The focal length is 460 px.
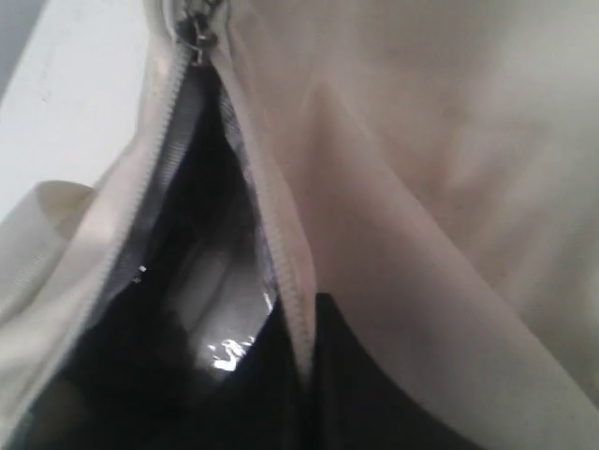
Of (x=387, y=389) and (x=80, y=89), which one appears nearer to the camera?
(x=387, y=389)

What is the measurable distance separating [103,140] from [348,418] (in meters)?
0.323

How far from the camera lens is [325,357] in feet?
0.279

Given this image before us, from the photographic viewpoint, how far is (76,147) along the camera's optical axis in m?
0.347

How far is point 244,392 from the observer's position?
74 millimetres

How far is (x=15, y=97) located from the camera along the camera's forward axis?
1.248ft

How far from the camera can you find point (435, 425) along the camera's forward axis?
0.065 m

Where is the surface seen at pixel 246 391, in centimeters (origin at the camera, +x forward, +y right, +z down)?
(7.4, -0.8, 3.0)

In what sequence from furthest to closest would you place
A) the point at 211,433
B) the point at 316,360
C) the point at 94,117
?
the point at 94,117, the point at 316,360, the point at 211,433

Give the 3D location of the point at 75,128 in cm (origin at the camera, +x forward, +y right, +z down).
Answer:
(35.3, -16.9, -5.7)

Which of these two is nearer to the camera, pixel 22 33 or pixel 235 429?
pixel 235 429

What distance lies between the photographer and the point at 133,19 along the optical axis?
36.9 cm

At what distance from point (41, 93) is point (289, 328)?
1.191 feet

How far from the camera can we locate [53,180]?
1.131 ft

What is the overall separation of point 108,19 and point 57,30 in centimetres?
5.0

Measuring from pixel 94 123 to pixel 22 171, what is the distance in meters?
0.067

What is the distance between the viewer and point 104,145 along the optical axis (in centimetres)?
34.0
